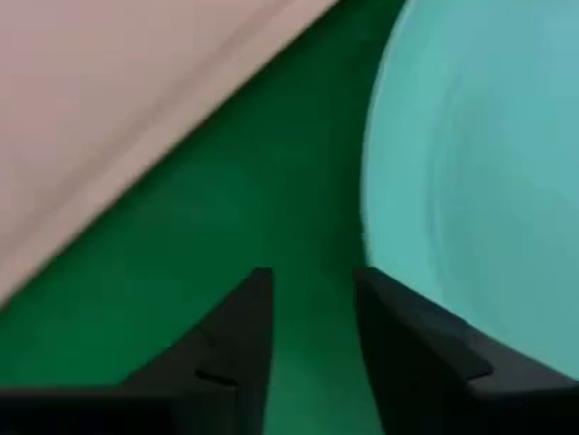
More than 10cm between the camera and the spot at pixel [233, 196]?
Yes
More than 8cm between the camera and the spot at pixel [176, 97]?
Yes
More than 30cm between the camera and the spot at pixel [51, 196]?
No
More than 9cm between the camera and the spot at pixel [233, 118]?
Yes
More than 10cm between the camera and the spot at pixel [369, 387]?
Yes
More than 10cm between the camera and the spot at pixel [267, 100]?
Yes
